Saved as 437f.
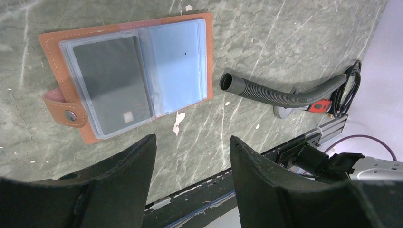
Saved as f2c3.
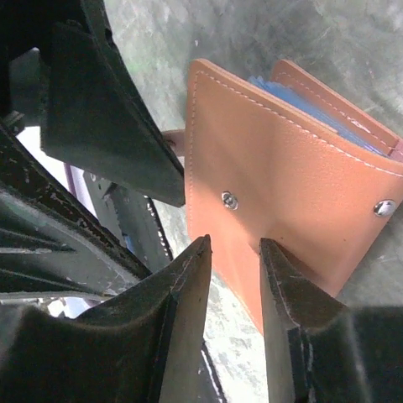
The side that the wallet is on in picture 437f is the left.
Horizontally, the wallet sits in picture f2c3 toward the right.
